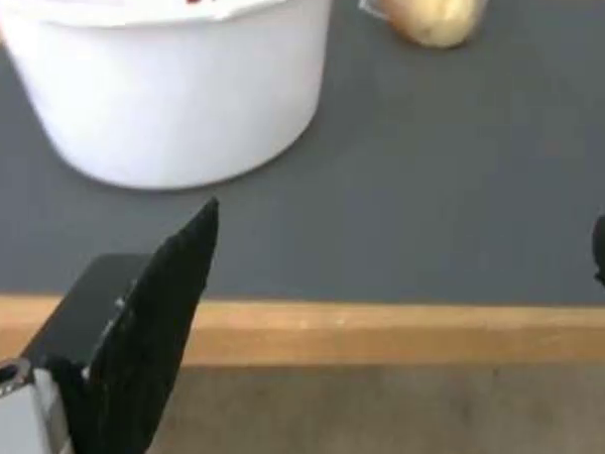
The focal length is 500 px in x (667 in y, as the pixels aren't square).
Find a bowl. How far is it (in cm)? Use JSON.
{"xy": [147, 38], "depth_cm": 23.6}
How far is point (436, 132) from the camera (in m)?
0.36
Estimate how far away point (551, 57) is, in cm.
45.4
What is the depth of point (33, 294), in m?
0.24
